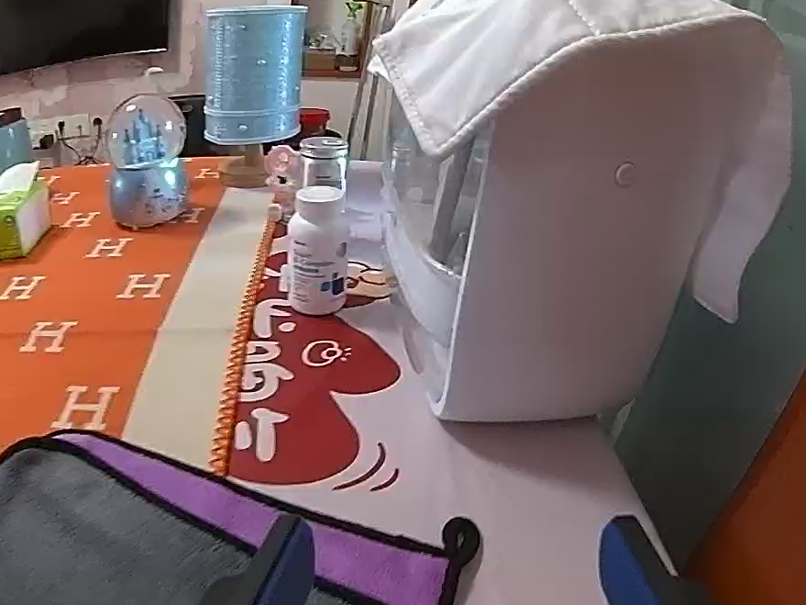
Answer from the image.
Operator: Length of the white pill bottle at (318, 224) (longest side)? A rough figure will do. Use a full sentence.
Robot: Based on the photo, the length of the white pill bottle at (318, 224) is estimated at 11 centimeters.
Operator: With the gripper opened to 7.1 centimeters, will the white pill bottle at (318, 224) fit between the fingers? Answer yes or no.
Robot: Yes
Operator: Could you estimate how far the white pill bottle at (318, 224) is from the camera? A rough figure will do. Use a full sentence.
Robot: Looking through the camera, the white pill bottle at (318, 224) is about 42 centimeters away.
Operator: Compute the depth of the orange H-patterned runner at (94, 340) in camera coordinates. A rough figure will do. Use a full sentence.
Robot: From the lens, the orange H-patterned runner at (94, 340) is about 39 centimeters away.
